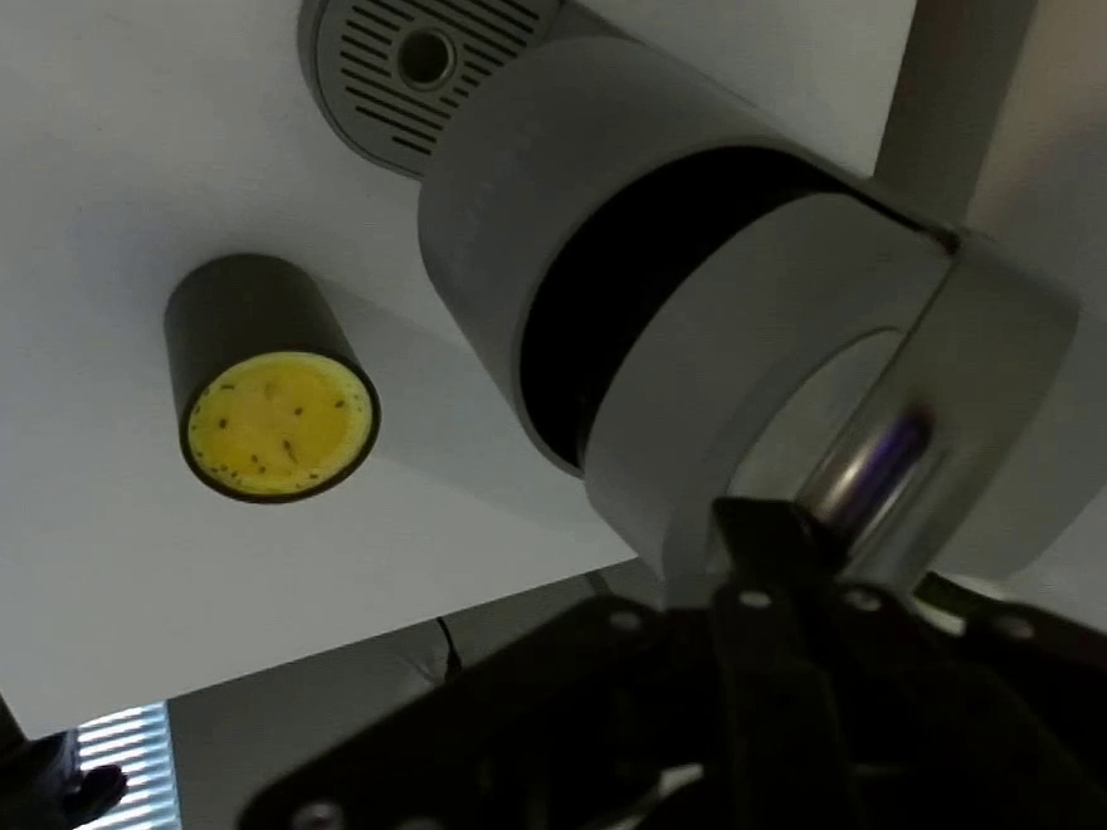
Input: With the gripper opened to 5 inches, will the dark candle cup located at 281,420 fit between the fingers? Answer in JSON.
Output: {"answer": true}
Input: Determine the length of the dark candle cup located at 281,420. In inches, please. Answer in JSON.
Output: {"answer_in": 5.1}
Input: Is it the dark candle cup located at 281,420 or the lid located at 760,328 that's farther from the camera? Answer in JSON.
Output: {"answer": "dark candle cup"}
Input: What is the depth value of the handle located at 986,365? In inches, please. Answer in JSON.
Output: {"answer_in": 7.5}
